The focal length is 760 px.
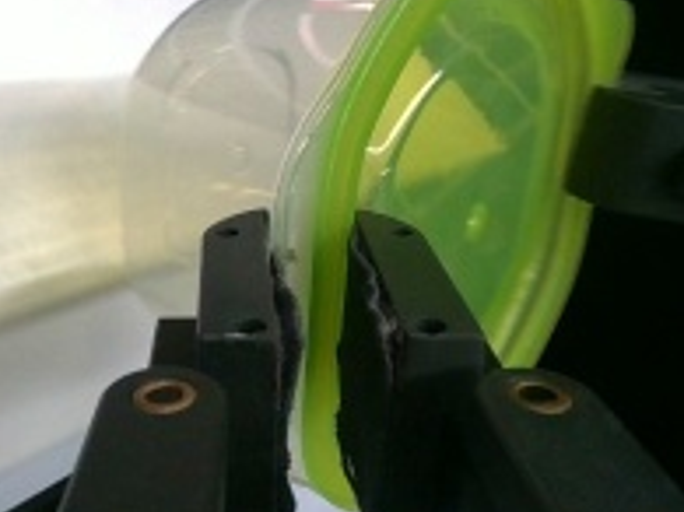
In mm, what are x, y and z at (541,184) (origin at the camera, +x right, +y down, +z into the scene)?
(46, -17, 185)

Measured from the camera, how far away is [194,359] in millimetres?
84

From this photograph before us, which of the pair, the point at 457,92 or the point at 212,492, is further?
the point at 457,92

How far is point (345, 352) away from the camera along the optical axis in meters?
0.096

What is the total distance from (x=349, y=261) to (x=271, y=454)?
3.1cm

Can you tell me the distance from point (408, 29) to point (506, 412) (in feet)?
0.192

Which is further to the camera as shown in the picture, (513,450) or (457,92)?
(457,92)

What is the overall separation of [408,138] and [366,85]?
0.062 m

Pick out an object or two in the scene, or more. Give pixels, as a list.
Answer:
- container (264, 113)

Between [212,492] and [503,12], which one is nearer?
[212,492]

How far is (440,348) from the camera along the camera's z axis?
76 mm

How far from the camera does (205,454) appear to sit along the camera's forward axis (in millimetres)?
63

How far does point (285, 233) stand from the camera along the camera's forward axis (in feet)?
0.346

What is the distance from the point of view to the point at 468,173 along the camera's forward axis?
0.175 meters

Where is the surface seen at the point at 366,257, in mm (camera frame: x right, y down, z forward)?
(3, 0, 96)

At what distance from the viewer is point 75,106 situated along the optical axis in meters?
0.201

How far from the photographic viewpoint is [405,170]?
16.7cm
